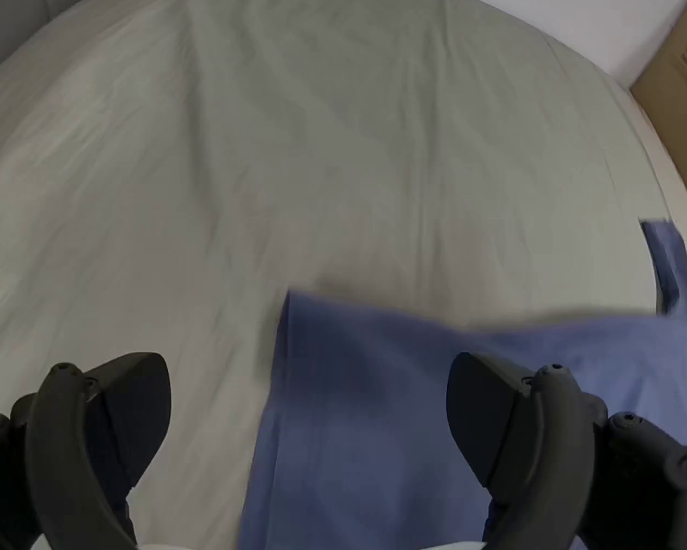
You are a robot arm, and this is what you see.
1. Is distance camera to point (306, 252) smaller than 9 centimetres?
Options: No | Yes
No
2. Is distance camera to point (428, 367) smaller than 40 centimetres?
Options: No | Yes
Yes
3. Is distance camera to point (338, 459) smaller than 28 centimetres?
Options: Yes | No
Yes
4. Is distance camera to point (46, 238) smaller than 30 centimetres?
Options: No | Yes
Yes
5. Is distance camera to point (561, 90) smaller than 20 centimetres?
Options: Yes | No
No
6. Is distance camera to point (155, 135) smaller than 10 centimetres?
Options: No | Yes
No
